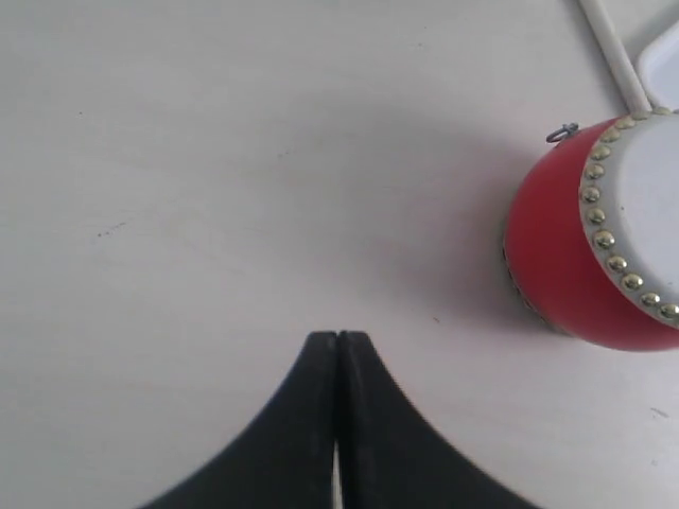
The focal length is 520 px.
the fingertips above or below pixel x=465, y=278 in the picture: below
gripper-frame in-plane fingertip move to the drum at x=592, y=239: 12.8 cm right and 2.6 cm down
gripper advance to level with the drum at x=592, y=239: 14.8 cm
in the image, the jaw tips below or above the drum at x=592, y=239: below
